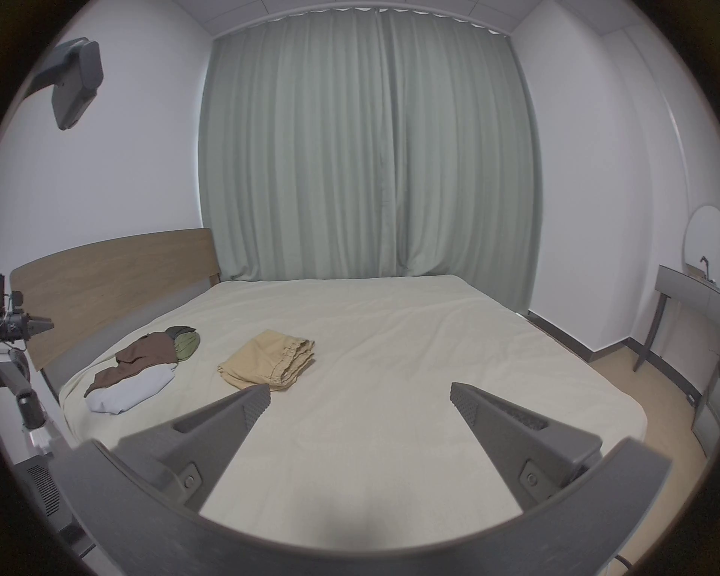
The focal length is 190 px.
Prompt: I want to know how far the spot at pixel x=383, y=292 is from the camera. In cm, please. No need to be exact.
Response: about 113 centimeters

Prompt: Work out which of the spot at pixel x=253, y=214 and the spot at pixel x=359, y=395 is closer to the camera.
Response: the spot at pixel x=359, y=395

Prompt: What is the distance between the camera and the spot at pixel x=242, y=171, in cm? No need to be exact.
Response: about 123 centimeters

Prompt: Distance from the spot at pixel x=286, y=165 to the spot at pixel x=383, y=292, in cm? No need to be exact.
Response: about 115 centimeters

